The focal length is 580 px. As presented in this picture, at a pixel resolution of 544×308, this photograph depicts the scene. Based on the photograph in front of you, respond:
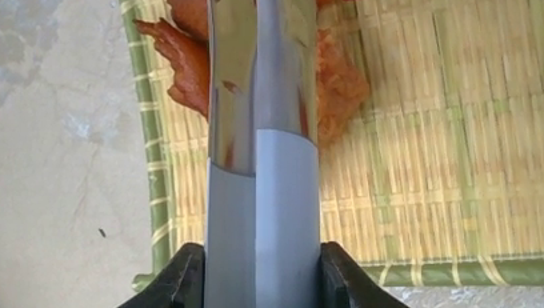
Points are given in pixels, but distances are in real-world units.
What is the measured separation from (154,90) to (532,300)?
190 mm

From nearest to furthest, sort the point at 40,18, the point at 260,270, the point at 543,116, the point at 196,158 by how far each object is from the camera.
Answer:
the point at 260,270 → the point at 543,116 → the point at 196,158 → the point at 40,18

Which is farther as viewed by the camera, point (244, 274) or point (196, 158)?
point (196, 158)

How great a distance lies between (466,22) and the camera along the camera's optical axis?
212 mm

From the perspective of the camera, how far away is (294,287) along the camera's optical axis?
4.88 inches

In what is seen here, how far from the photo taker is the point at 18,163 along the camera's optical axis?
0.35m

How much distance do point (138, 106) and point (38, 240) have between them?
12.0 centimetres

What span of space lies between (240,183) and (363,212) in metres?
0.12

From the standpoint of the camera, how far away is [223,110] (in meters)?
0.14

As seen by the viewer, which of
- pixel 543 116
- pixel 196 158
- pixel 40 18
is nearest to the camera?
pixel 543 116

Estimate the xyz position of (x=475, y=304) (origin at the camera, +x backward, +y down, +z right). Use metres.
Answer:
(-0.229, 0.060, 0.081)

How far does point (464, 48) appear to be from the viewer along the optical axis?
0.21 metres

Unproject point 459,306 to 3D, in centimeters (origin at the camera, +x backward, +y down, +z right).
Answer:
(-23.2, 6.1, 7.5)

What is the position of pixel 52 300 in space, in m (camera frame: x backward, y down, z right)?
(-0.355, 0.091, -0.136)

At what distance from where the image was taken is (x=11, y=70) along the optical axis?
349 millimetres

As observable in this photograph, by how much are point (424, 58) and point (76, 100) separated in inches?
7.75

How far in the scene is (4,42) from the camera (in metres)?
0.35

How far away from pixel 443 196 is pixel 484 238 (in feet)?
0.07

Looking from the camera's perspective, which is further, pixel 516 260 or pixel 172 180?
pixel 172 180

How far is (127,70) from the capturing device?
303 millimetres

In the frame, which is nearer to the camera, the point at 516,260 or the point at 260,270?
the point at 260,270

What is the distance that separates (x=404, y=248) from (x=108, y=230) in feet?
0.56

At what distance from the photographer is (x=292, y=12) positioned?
145 mm
